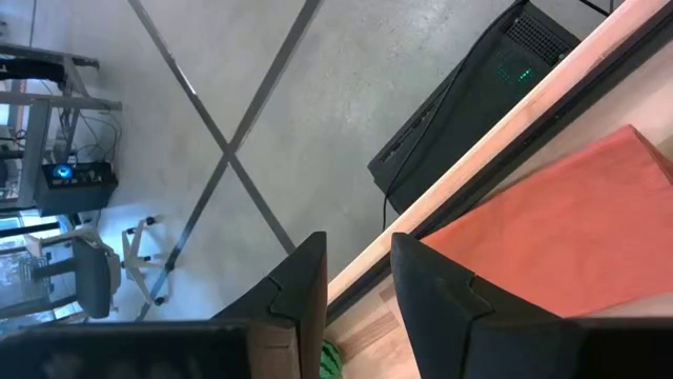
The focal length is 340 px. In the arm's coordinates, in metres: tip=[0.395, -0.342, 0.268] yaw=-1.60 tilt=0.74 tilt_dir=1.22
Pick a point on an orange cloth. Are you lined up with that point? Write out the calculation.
Orange cloth: pixel (566, 240)
Spot straight below the gripper: (538, 180)
Error right in the picture ≈ 0.025 m
Error up in the picture ≈ -0.050 m
Picture right, in the arm's axes = (cos(yaw), sin(yaw)) = (cos(-1.60), sin(-1.60)) = (-0.029, -1.000)
Picture up, in the arm's axes = (-sin(yaw), cos(yaw)) = (1.000, -0.029)
Move = error right × picture right + error up × picture up = 0.025 × (-0.029, -1.000) + (-0.050) × (1.000, -0.029) = (-0.051, -0.024) m
Target = tip + move = (0.395, -0.342) + (-0.051, -0.024) = (0.344, -0.366) m
Length of the move = √((-0.051)² + (-0.024)²) = 0.056 m
Lined up (within 0.02 m)? 0.056 ≥ 0.02, so no
